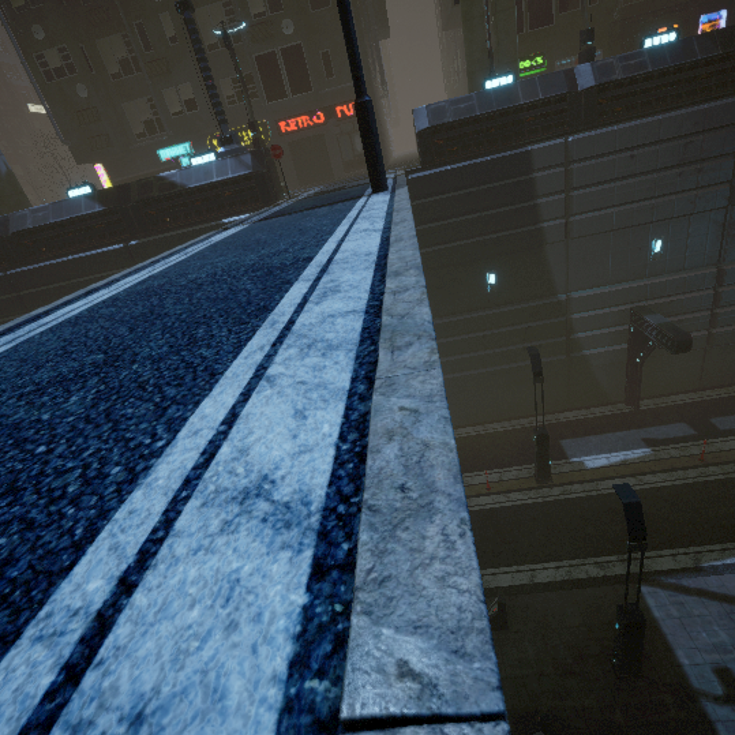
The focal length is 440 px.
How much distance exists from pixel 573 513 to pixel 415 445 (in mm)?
16936

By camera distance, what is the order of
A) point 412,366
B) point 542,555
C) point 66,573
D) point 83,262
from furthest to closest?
point 83,262 → point 542,555 → point 412,366 → point 66,573

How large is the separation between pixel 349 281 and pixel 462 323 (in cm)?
1667

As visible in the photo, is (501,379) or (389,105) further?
(389,105)

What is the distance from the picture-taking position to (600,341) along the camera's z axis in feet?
63.9

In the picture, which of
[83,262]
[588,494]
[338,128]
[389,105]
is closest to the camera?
[588,494]

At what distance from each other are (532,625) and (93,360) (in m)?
13.8

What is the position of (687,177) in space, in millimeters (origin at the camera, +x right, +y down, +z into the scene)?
(12024, -7053, 16497)

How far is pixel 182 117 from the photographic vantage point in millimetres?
25812

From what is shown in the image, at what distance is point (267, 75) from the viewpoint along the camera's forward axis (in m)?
24.8

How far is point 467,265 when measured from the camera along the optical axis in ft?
61.2

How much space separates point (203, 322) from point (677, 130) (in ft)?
63.5

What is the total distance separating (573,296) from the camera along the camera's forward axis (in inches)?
737

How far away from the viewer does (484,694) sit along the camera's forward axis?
0.68m

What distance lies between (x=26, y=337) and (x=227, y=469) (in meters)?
4.18

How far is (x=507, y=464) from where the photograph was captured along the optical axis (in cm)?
1882

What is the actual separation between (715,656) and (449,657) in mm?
14882

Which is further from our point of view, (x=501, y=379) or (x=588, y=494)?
(x=501, y=379)

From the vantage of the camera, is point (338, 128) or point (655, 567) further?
point (338, 128)

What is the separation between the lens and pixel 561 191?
17057 millimetres

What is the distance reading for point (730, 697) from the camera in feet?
31.9

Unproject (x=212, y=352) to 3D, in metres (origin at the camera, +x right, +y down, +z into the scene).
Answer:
(-0.94, -0.08, 2.69)

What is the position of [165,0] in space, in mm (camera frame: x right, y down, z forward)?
(-10172, -18469, 23602)
